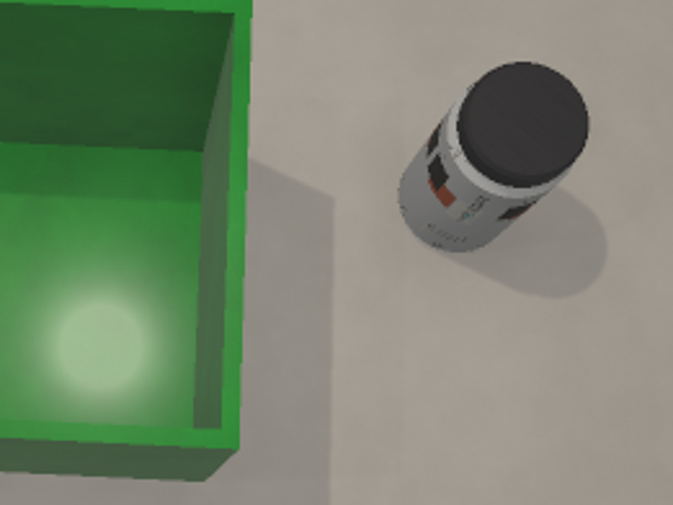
> Tell me the distance between the camera and the surface at x=241, y=119.
about 50.1 cm
> Is the camera closer to the surface at x=24, y=284 than to the surface at x=32, y=42? Return a boolean.
false
> Which is the more faraway one, the surface at x=233, y=63 or the surface at x=24, y=202?
the surface at x=24, y=202
> What's the camera depth reading for the jar located at x=493, y=155?
about 57.2 cm
> Tell me how far into the scene the surface at x=45, y=258 sits, measured from the camera.
about 63.6 cm
> quick q: the surface at x=625, y=284 under 30 cm from the cam? Return a boolean.
false
> If I drew a straight line from the jar located at x=493, y=155 to the surface at x=24, y=284, how long would it be?
about 26.1 cm
